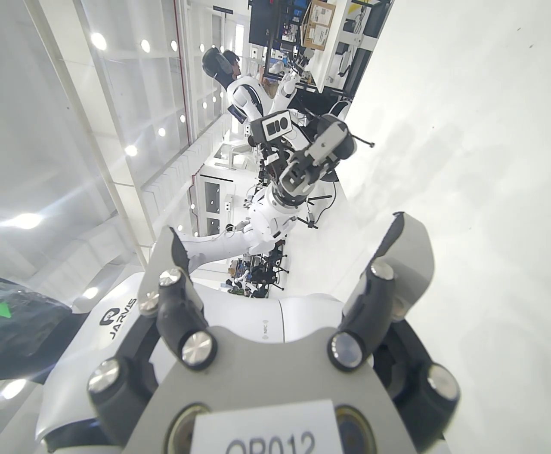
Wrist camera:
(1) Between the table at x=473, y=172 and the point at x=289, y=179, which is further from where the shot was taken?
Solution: the point at x=289, y=179
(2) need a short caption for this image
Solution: Wrist view of robots in a bright lab
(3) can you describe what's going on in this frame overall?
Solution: A wrist camera looks past a grey two-fingered gripper in a bright white workspace, with the room appearing turned on its side. White robot bodies and another arm with a gripper are in view, one body marked JARVIS. Desks with equipment and rows of ceiling lights are in the background.
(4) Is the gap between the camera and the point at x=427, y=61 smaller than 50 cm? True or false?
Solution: true
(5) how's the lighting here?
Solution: Bright, with ceiling lights blown out
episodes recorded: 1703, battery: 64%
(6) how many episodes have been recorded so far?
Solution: 1703 episodes have been recorded.
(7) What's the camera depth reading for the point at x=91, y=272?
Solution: 385.0 cm
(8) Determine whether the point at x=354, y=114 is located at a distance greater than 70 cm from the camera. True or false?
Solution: false
